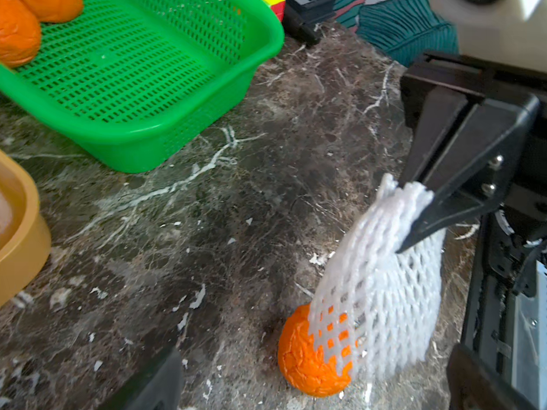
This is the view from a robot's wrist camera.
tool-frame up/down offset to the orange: Down 10.3 cm
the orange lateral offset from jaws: Left 0.2 cm
